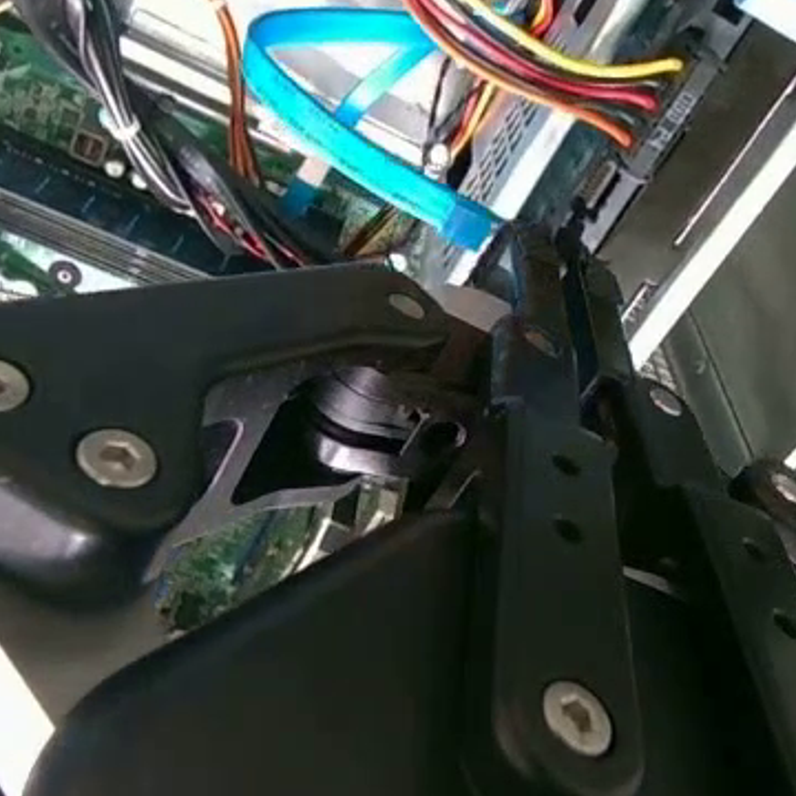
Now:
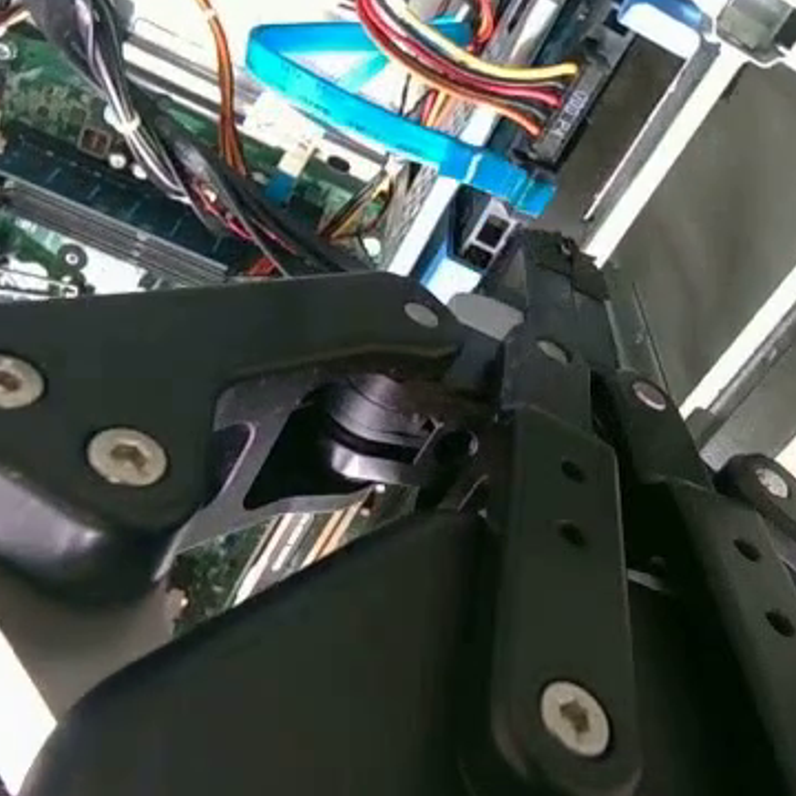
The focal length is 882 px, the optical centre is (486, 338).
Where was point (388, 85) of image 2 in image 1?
[419, 85]
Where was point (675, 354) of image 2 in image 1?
[746, 385]
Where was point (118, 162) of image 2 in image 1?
[115, 170]
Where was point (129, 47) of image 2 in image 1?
[127, 41]
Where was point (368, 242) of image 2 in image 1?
[394, 258]
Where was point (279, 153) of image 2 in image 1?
[298, 159]
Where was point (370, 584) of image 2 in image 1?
on the gripper
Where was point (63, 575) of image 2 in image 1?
on the gripper
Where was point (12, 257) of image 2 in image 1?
out of view
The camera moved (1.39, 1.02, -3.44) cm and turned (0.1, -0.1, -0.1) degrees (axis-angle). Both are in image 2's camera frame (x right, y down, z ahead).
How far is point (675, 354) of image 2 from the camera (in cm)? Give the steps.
In image 1: (746, 385)
Lens distortion: small
Corrected for the turn = (746, 385) rotated by (-0.1, 0.1, 0.1) degrees = (748, 387)
Disparity in x = 748 − 675 = 73 px
Pixels from centre = 748 − 486 = 262 px
Depth = (focal length × move right − pixels from centre × move ahead) ÷ disparity = (882 × 1.39 − 262 × (-3.44)) ÷ 73 = (1225.98 − (-901.28)) ÷ 73 = 2127.26 ÷ 73 = 29.1 cm
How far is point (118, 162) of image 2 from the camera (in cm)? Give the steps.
In image 1: (115, 170)
Lens distortion: small
Corrected for the turn = (115, 170) rotated by (-0.1, 0.1, 0.1) degrees = (117, 171)
Disparity in y = 171 − 162 = 9 px, too small to triangulate
Estimated depth ≈ 32.7 cm
